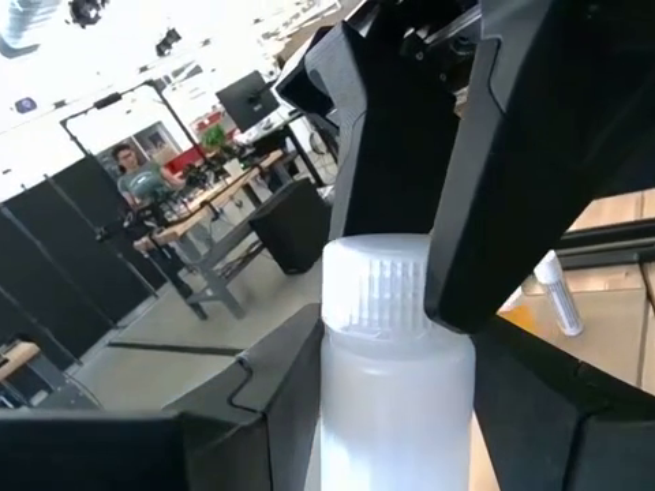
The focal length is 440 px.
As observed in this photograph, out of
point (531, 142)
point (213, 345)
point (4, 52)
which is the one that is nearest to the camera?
point (531, 142)

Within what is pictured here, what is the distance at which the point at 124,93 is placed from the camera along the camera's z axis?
4.030 meters

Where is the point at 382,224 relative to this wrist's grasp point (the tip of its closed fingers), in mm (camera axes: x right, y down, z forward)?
(-3, -26, 15)

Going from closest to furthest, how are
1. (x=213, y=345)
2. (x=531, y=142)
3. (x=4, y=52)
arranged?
1. (x=531, y=142)
2. (x=213, y=345)
3. (x=4, y=52)

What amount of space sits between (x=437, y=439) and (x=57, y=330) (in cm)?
434.5

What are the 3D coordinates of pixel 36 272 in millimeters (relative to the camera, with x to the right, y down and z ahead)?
(-2346, 217, 3731)

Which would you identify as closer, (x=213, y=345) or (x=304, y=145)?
(x=213, y=345)

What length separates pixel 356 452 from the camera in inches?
3.41

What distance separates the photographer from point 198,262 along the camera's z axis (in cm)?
341.3

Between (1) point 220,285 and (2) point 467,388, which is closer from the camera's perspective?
(2) point 467,388

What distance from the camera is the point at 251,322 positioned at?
335.3cm

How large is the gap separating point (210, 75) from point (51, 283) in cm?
229.7

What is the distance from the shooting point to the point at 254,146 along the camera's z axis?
3.770m

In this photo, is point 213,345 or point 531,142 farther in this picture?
point 213,345

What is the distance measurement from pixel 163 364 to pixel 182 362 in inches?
10.82

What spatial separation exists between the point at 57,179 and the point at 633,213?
424.8 centimetres

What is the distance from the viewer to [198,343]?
3568 millimetres

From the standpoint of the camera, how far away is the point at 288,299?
336.1 centimetres

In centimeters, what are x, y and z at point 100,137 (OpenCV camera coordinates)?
(-194.9, -93.5, 395.6)

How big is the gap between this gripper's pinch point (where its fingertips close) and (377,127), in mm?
56

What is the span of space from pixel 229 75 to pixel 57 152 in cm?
165.2

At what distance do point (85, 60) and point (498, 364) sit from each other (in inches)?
184.26

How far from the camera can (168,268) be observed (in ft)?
12.599

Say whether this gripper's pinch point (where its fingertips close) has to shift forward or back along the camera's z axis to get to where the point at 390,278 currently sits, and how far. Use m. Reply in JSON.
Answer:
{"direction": "back", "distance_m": 0.025}

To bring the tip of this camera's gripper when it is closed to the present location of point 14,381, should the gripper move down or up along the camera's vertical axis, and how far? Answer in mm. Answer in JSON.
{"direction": "down", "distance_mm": 759}

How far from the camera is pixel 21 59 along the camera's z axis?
375.7cm

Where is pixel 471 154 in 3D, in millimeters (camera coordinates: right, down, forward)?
(24, -15, 73)
